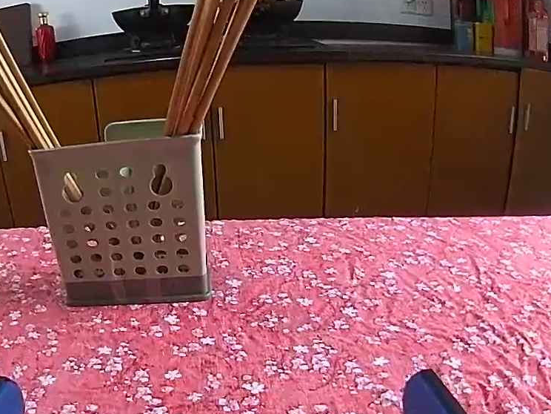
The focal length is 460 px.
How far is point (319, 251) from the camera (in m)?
0.462
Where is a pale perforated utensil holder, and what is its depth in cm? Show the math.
Location: (131, 241)
Endpoints: (49, 227), (204, 216)
Size in pixels = sqrt((204 - 49)^2 + (227 - 216)^2) = 155 px
True size: about 12.9 cm
Distance from the camera = focal length * true size / size in pixels = 460 * 12.9 / 155 = 38.3 cm
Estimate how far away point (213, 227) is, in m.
0.521
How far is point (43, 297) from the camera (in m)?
0.409
